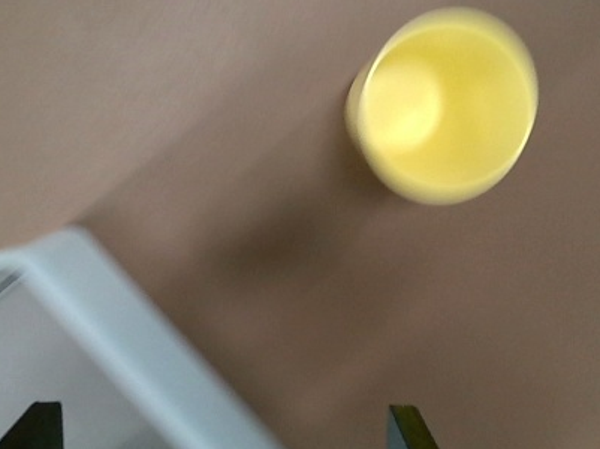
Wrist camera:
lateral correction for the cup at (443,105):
Right
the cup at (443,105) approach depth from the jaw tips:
166 millimetres
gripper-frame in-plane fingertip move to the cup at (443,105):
Right 110 millimetres, up 99 millimetres
